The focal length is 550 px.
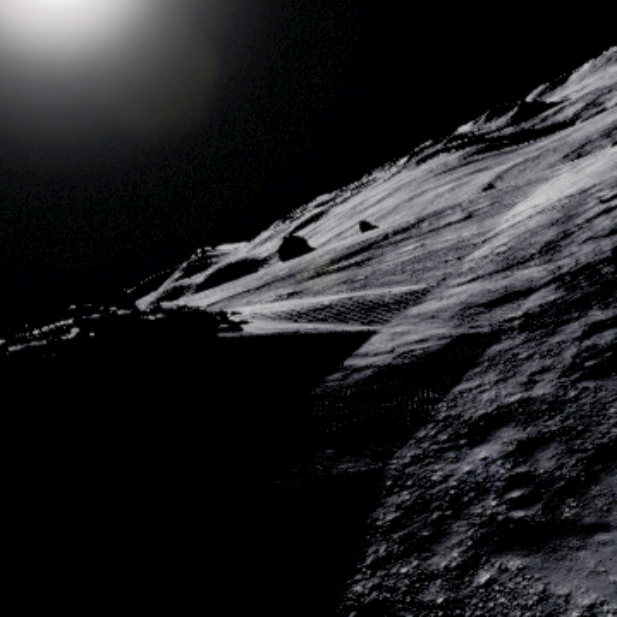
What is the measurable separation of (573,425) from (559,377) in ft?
5.45

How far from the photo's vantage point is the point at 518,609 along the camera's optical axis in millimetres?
5396

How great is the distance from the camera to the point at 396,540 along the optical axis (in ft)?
23.5

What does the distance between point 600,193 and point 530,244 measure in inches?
135

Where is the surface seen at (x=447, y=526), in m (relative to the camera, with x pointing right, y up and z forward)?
(1.90, -2.96, 7.02)

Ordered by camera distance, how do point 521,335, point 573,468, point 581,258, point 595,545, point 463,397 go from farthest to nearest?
point 581,258, point 521,335, point 463,397, point 573,468, point 595,545

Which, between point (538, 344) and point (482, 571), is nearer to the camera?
point (482, 571)

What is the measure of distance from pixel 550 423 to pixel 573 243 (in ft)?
31.8

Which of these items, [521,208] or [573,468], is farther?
[521,208]

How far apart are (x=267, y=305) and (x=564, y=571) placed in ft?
57.4

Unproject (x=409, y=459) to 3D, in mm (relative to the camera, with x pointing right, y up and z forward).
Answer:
(1730, -2546, 8881)

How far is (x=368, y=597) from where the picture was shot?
6.40 m

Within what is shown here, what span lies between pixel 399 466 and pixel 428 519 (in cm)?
155

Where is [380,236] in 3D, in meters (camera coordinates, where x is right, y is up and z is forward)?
(4.30, 4.01, 31.46)

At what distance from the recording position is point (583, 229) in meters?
16.5

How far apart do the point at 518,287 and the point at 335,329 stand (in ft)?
17.4

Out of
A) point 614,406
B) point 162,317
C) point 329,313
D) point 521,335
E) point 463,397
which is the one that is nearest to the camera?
point 614,406

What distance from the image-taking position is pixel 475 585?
19.4ft

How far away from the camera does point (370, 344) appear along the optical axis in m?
14.5

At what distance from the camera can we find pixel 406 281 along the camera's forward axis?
20046 millimetres

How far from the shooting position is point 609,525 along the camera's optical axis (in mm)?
5958

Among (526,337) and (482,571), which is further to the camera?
(526,337)

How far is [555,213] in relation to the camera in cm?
1880
